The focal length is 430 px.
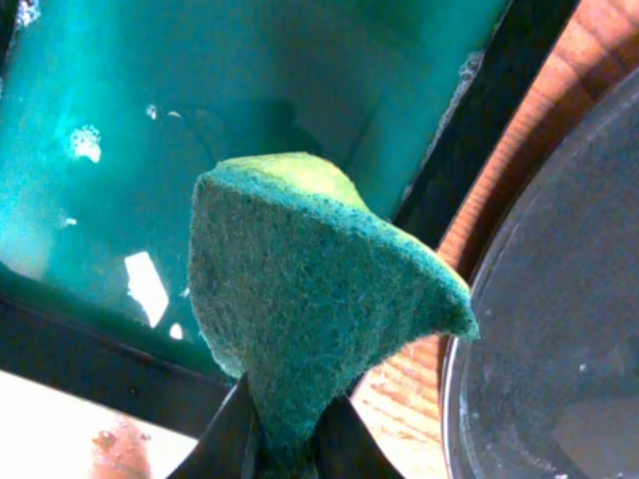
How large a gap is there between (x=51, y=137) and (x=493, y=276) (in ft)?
0.681

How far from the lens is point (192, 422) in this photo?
7.44 inches

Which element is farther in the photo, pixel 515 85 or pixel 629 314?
pixel 629 314

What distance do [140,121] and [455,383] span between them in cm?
19.2

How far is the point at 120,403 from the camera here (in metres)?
0.176

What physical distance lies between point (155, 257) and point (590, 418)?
247 mm

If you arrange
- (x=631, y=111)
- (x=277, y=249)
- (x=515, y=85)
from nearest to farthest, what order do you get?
1. (x=277, y=249)
2. (x=515, y=85)
3. (x=631, y=111)

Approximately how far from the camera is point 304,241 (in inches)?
2.76

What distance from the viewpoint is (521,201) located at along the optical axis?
0.640 ft

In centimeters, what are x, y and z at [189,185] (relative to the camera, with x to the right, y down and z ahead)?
(-5.7, -2.4, 18.6)

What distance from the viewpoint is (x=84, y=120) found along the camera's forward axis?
0.172 m

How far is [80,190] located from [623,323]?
0.273 metres

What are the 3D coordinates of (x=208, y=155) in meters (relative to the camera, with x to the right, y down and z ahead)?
(-0.048, -0.036, 0.184)

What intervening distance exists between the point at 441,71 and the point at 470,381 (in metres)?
0.151

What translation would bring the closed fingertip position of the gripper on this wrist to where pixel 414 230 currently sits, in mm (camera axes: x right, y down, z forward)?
(48, -38, 93)

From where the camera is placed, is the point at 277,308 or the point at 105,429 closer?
the point at 277,308

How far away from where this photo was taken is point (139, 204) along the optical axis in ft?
0.606

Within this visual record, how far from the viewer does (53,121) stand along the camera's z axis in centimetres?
17.0

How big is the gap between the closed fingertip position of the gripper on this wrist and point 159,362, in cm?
13.2

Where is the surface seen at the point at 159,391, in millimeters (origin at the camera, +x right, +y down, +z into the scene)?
(-73, 70, 192)

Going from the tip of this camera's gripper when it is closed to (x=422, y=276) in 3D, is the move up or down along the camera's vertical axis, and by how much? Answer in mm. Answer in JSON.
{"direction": "up", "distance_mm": 28}

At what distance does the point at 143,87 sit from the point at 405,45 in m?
0.110

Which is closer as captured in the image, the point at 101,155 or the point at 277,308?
the point at 277,308

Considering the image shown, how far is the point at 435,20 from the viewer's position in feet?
0.597

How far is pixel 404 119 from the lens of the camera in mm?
191

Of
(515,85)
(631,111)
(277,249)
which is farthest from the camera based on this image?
(631,111)

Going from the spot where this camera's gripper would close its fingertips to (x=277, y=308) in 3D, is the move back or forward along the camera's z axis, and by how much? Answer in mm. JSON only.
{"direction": "back", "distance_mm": 20}
